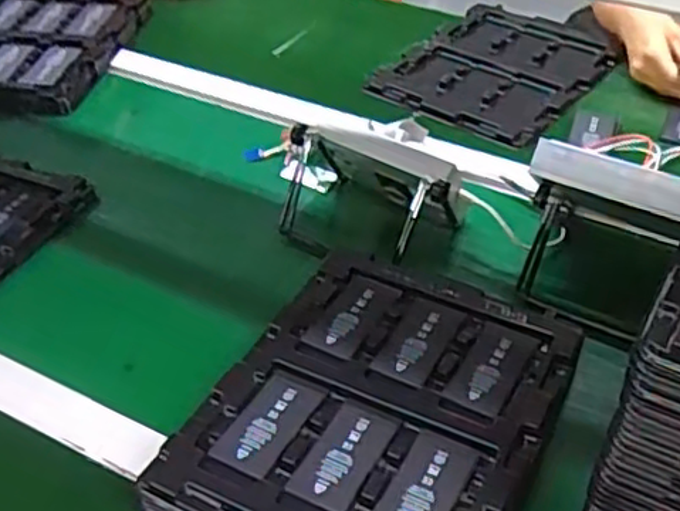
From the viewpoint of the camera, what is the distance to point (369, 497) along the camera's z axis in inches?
20.60

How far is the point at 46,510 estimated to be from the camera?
0.55 meters

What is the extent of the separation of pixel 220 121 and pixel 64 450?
450 mm

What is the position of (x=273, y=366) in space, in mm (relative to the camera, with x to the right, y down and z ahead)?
(-49, 83, 614)

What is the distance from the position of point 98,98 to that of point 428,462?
0.64 metres

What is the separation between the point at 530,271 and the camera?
0.71 meters

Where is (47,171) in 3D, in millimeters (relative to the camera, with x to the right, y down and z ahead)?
(-294, -85, 851)

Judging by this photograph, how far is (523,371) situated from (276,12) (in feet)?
2.35

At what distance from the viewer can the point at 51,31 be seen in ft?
3.48

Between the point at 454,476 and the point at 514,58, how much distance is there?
0.65 metres

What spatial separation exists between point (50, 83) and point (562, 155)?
2.020ft

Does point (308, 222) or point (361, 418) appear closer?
point (361, 418)

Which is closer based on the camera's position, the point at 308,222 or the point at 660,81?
the point at 308,222

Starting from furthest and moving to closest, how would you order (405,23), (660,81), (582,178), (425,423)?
(405,23) → (660,81) → (582,178) → (425,423)

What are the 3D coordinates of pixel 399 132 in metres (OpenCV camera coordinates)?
(0.063, -0.128, 0.868)

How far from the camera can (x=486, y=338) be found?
0.63 meters

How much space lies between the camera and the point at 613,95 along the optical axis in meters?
0.96

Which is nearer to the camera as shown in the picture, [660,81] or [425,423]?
[425,423]

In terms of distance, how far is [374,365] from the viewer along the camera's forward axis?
2.011 ft

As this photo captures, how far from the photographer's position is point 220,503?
0.52 metres

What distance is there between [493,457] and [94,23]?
0.81 metres

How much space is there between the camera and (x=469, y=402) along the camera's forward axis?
583 mm

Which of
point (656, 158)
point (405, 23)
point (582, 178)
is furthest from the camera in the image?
point (405, 23)
